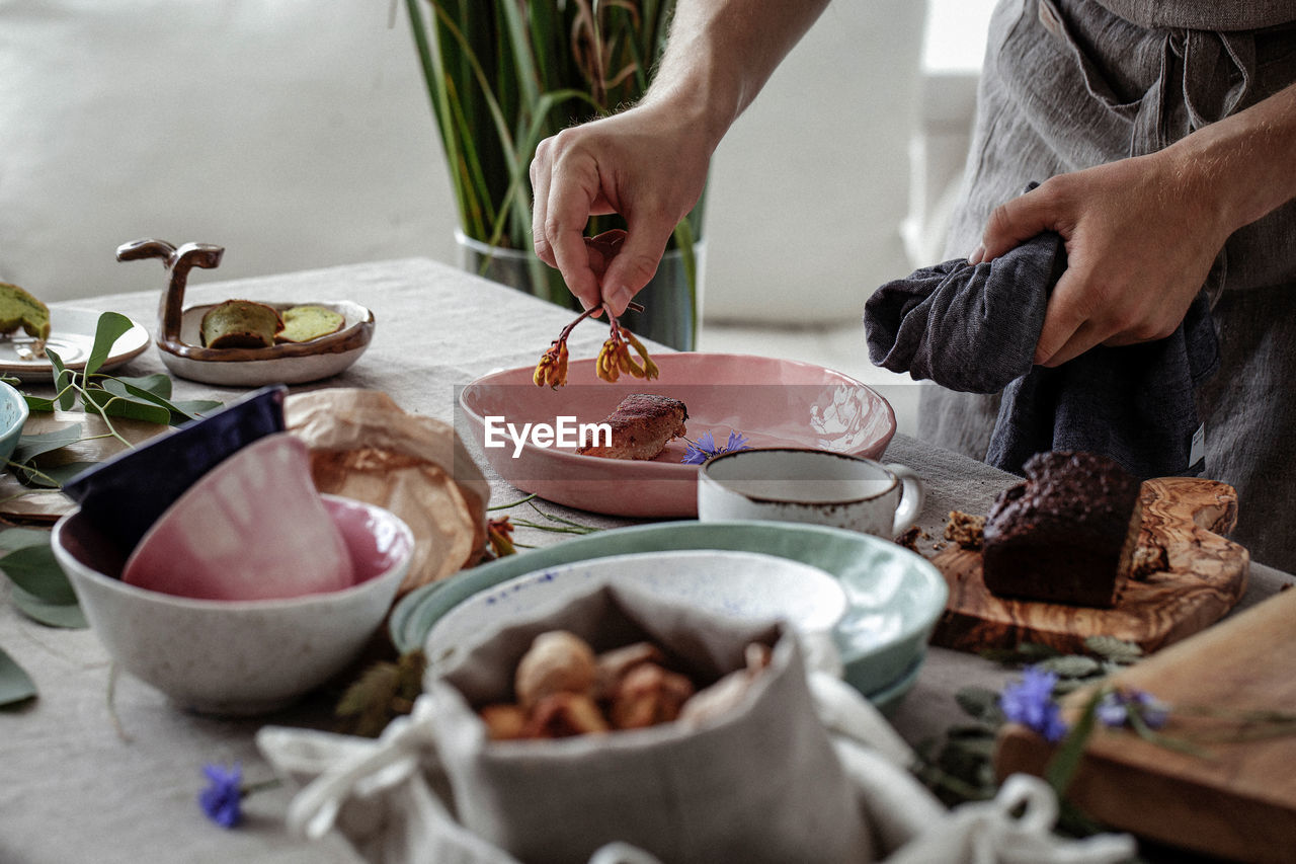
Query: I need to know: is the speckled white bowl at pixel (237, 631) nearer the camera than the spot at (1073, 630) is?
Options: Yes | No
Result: Yes
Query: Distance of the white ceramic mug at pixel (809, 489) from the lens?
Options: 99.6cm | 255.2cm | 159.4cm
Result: 99.6cm
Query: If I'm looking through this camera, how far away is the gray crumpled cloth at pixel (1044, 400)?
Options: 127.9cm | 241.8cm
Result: 127.9cm
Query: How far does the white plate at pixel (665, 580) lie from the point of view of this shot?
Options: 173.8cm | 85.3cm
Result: 85.3cm
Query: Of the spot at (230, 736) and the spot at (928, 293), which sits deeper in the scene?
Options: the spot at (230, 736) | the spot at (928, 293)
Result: the spot at (928, 293)
